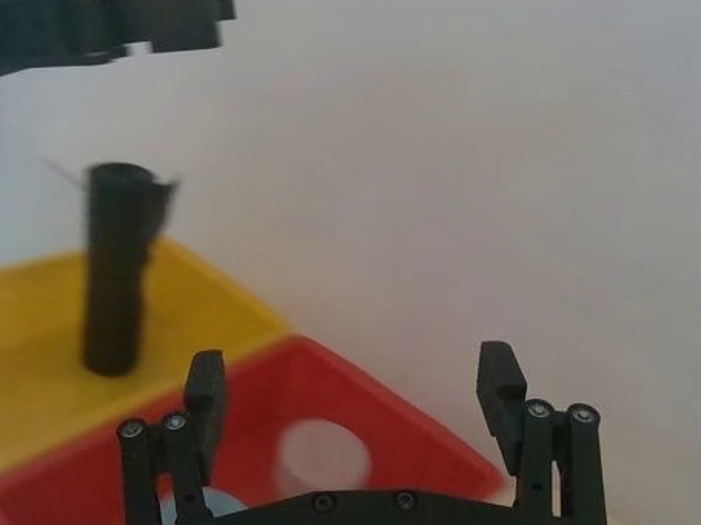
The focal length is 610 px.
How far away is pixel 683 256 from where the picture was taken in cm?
31.7

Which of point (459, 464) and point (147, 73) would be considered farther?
point (147, 73)

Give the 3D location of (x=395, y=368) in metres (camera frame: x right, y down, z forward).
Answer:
(0.032, 0.077, 0.450)

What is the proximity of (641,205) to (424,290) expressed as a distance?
0.484ft

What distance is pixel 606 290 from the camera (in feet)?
1.135

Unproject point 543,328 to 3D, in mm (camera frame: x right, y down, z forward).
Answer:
(116, 40, 376)

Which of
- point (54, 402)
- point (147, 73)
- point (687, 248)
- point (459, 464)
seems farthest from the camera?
point (147, 73)

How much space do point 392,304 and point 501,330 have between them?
0.080 m

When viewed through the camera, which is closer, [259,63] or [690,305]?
[690,305]

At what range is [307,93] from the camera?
0.444 metres

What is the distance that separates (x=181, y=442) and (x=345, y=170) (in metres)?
0.315

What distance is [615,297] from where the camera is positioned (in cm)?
34.5

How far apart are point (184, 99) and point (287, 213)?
15.2cm

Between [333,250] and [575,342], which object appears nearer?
[575,342]

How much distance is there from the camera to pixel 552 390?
0.385 meters

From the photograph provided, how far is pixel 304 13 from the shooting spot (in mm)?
428

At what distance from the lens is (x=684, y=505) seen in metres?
0.363

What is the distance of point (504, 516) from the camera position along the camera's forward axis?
0.372 ft

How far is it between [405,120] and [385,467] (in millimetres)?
225

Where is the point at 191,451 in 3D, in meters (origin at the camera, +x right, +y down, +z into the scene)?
(-0.037, 0.044, 0.142)

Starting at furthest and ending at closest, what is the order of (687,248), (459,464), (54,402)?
(54,402), (459,464), (687,248)

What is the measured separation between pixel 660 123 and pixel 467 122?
0.107 m

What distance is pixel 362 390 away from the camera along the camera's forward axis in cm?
40.4
